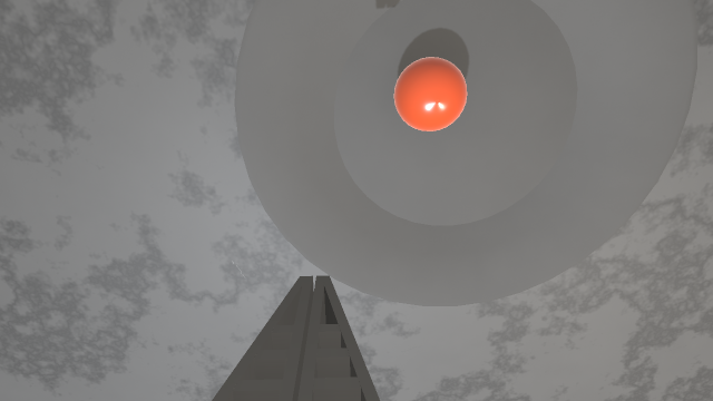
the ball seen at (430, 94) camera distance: 0.201 m
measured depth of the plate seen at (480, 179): 0.263 m
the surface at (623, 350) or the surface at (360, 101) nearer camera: the surface at (360, 101)
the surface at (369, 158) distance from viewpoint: 0.256 m
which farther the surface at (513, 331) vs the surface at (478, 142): the surface at (513, 331)
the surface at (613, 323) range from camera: 0.321 m
